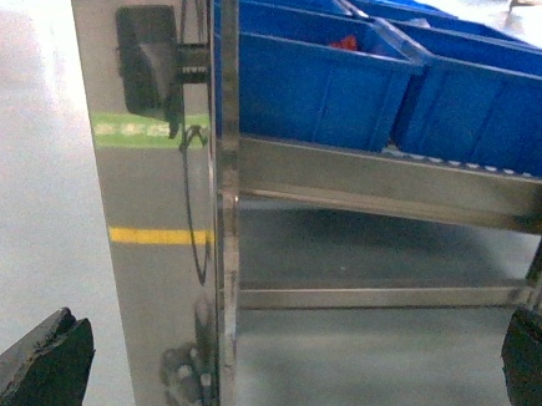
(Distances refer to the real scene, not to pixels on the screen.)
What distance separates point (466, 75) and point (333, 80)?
0.219 meters

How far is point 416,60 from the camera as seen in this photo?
0.827 metres

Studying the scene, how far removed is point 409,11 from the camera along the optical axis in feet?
5.046

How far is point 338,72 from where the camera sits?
0.809 metres

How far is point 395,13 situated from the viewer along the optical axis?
1525 millimetres

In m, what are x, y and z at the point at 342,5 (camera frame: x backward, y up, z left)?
(-1.350, 0.526, -0.186)

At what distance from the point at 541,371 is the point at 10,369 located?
8.9 cm

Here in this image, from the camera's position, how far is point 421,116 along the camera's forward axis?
0.862m

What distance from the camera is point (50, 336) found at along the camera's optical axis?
0.084 m

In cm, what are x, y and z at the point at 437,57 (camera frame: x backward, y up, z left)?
(-81.4, 23.2, -26.5)

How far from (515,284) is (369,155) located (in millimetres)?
400

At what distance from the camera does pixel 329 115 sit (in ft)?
2.773

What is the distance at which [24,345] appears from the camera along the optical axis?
0.082 metres

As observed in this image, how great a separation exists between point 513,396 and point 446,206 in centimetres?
84.1
